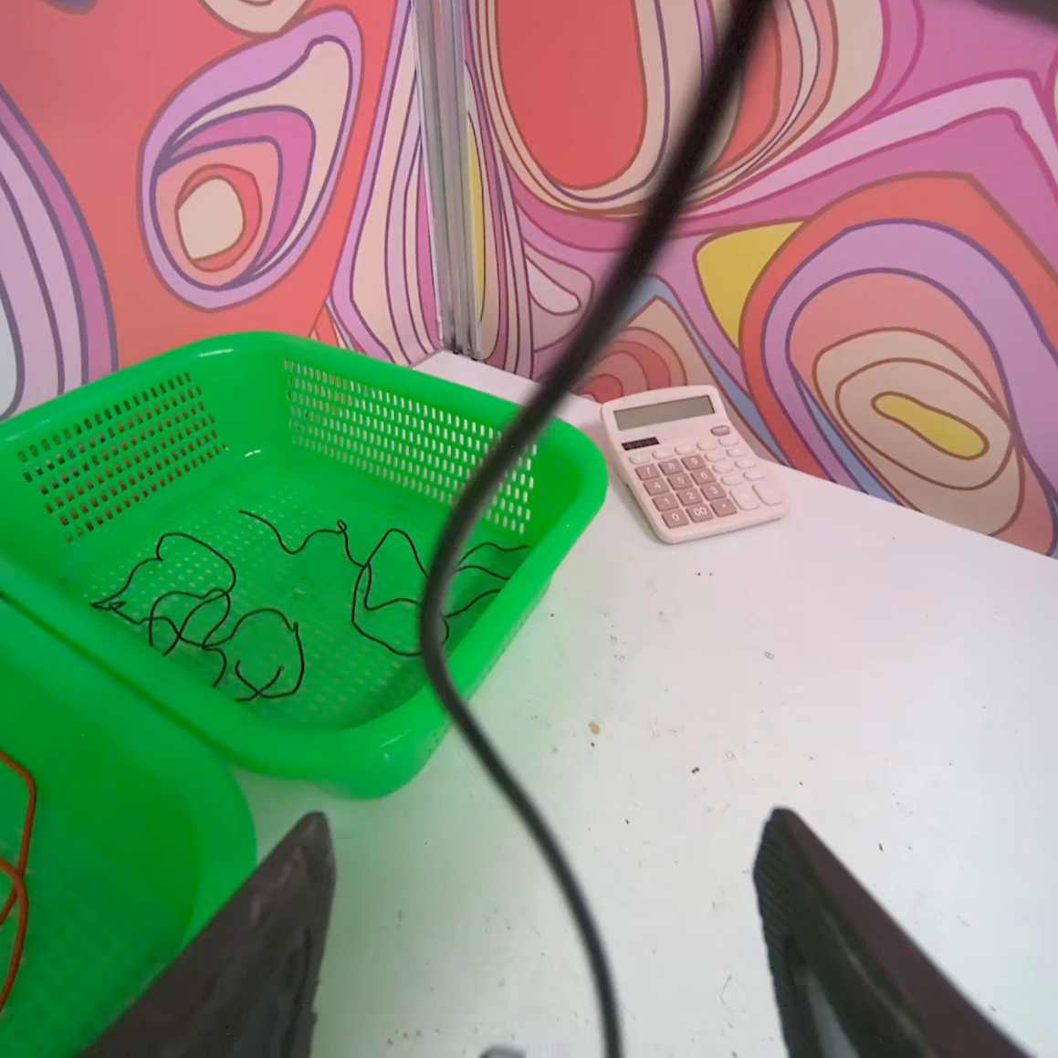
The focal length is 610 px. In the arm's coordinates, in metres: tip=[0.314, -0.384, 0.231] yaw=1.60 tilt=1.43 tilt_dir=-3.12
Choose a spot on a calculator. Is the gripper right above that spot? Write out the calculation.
Calculator: pixel (701, 481)
Where the gripper would land: below the picture
Gap right in the picture ≈ 0.140 m
Gap up in the picture ≈ 0.371 m
Picture right, in the arm's axes = (cos(yaw), sin(yaw)) = (cos(1.60), sin(1.60)) = (-0.029, 1.000)
Picture up, in the arm's axes = (-sin(yaw), cos(yaw)) = (-1.000, -0.029)
Move = gap right × picture right + gap up × picture up = 0.140 × (-0.029, 1.000) + 0.371 × (-1.000, -0.029) = (-0.375, 0.129) m
Goal = tip + move = (0.314, -0.384) + (-0.375, 0.129) = (-0.061, -0.255) m
Distance to move = √((-0.375)² + 0.129²) = 0.397 m
Lined up (within 0.02 m)? 0.397 ≥ 0.02, so no
